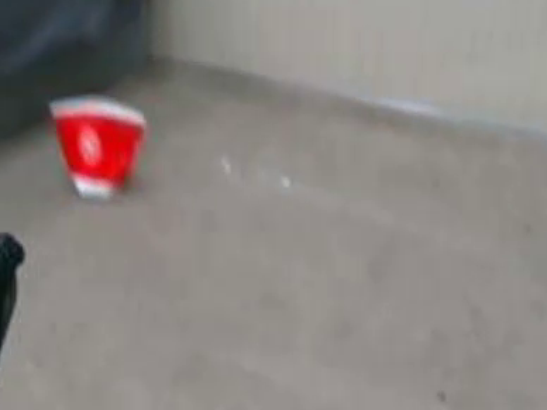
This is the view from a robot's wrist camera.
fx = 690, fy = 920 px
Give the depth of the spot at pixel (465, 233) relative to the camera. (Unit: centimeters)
105.6
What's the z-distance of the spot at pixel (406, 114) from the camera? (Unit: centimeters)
145.5
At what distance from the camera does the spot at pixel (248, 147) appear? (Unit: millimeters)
1282
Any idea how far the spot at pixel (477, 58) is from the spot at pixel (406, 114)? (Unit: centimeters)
16.0
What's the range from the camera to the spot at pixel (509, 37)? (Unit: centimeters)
136.6
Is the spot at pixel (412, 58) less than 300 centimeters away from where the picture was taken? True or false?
true
